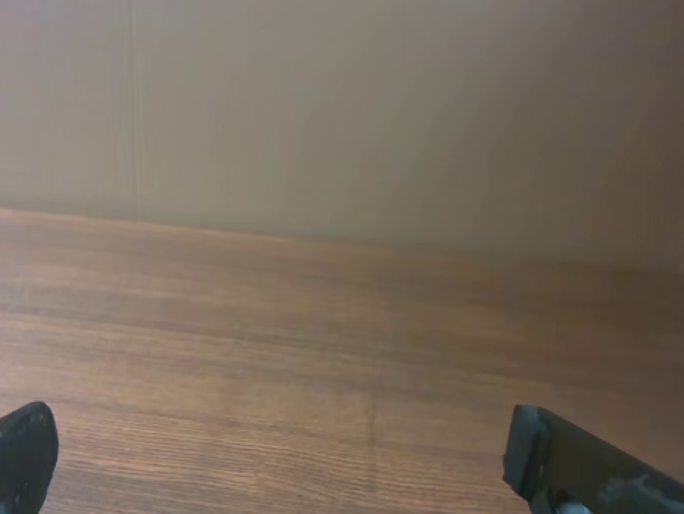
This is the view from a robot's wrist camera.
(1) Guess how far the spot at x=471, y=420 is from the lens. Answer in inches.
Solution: Approximately 14.8 inches.
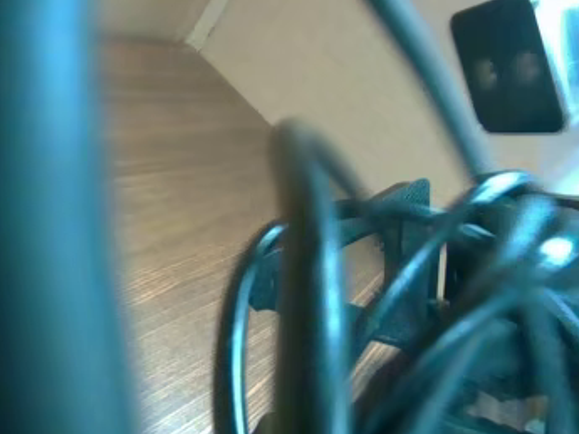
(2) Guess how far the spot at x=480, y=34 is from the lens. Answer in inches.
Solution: Approximately 6.6 inches.
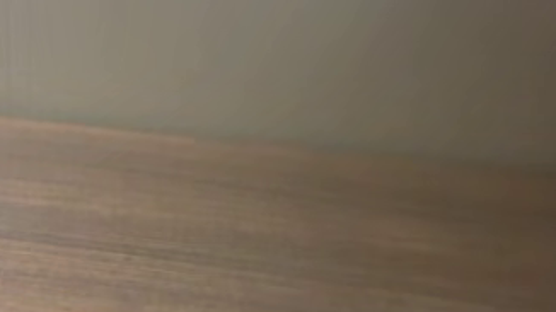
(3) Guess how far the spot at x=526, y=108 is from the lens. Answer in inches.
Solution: Approximately 26.7 inches.
